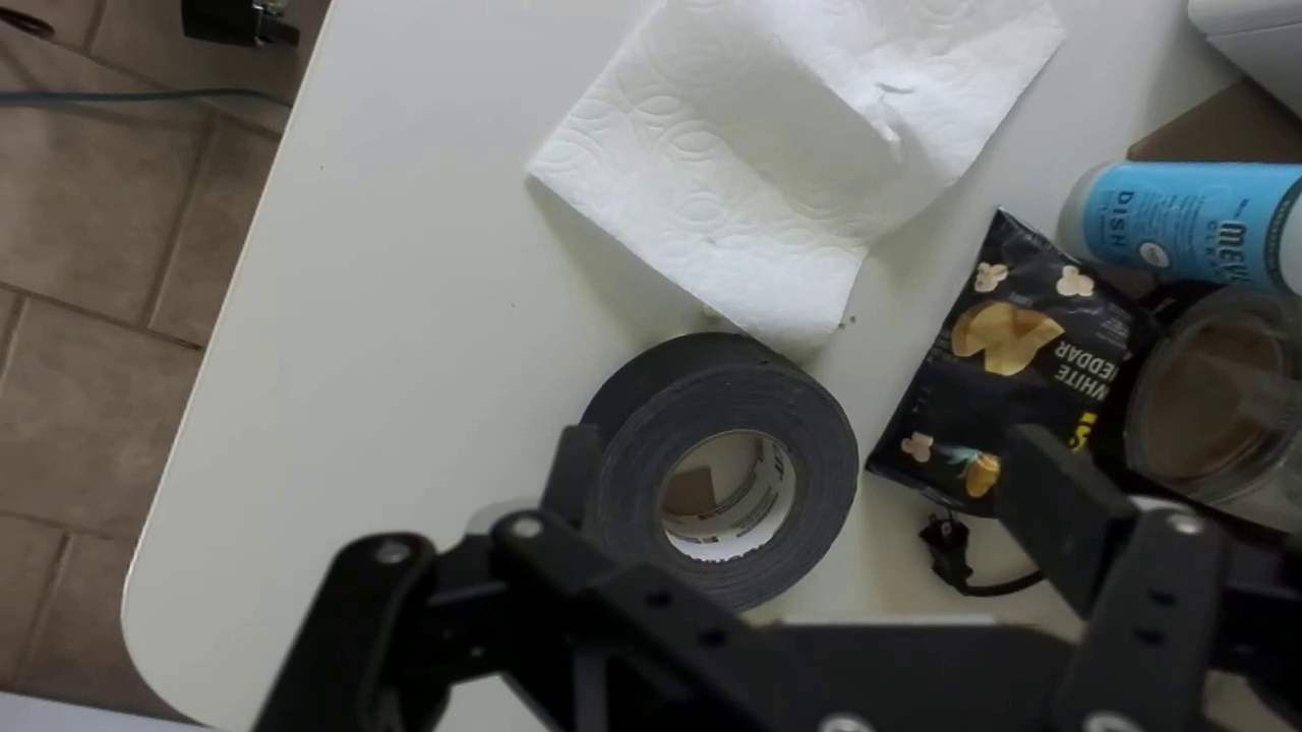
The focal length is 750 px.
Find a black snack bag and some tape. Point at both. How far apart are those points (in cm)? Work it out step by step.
Black snack bag: at (1002, 366), depth ≈ 43.1 cm
Tape: at (727, 402), depth ≈ 37.1 cm
Difference across the image ≈ 16.5 cm
Depth difference = 43.1 - 37.1 = 6.0 cm
Straight-line distance = √(difference across the image² + depth difference²) = √(16.5² + 6.0²) = 17.6 cm
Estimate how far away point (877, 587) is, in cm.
51.3
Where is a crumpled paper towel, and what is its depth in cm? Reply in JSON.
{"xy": [754, 173], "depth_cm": 39.8}
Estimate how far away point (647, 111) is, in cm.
37.5
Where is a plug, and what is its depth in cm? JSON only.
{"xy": [949, 544], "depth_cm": 50.3}
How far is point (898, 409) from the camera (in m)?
0.458
